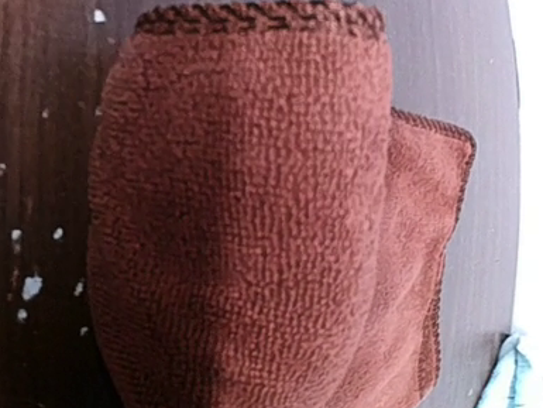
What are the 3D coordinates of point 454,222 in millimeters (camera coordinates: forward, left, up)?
(226, -91, -9)

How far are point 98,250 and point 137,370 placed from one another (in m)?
0.02

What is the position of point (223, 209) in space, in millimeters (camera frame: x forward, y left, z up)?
(70, 7, -1)

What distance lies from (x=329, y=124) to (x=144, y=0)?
0.217 feet

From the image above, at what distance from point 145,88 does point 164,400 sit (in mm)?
53

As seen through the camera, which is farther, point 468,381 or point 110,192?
point 468,381

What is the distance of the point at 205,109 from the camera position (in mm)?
70

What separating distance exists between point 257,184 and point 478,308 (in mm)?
340

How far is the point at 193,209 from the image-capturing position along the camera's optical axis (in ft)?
0.24

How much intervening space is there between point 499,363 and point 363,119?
17.62 inches

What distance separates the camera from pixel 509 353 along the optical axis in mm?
428

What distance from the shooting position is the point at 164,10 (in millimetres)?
75

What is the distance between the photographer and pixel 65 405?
9.3 cm

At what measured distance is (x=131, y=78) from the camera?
0.08m

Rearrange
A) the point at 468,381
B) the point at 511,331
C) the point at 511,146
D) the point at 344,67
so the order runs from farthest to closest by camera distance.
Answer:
1. the point at 511,331
2. the point at 511,146
3. the point at 468,381
4. the point at 344,67

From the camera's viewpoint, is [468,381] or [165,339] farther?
[468,381]

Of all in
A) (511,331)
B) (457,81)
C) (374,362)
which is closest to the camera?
(374,362)

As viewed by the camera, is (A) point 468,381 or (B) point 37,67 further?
(A) point 468,381

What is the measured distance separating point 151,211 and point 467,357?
33.8cm

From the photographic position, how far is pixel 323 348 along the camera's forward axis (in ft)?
0.25

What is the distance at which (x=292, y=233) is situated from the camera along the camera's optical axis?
7.1 centimetres

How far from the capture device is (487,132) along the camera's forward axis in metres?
0.35

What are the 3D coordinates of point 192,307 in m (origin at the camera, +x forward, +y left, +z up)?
(0.073, 0.012, -0.016)
